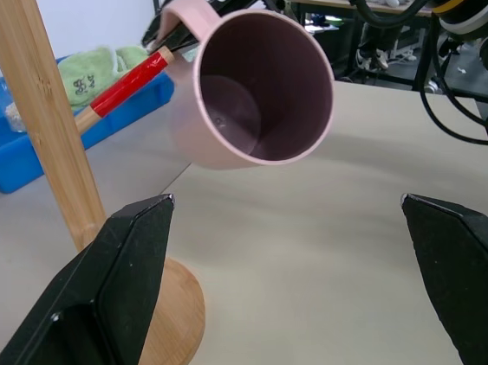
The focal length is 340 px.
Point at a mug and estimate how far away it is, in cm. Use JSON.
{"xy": [250, 105], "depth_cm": 22.6}
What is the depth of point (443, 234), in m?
0.081
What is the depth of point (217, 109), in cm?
21.6
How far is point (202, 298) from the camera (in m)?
0.295
